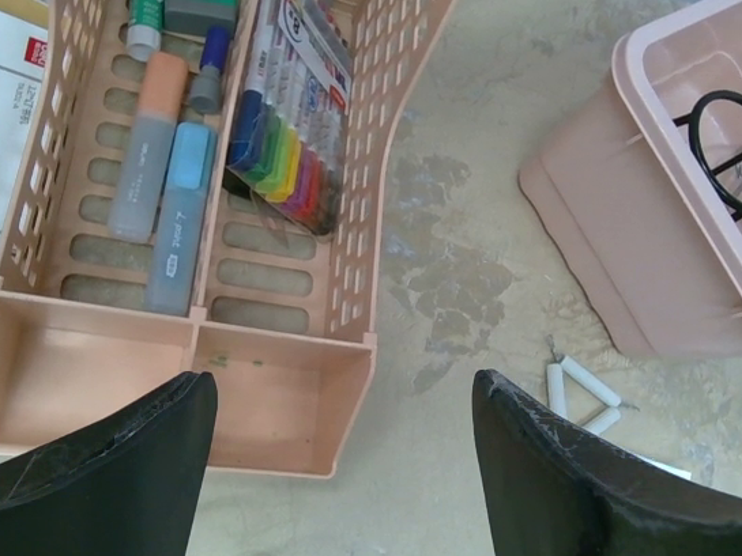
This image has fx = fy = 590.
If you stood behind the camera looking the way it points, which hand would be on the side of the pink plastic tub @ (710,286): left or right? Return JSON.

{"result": "right"}

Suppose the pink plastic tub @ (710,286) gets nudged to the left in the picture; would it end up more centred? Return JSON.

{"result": "yes"}

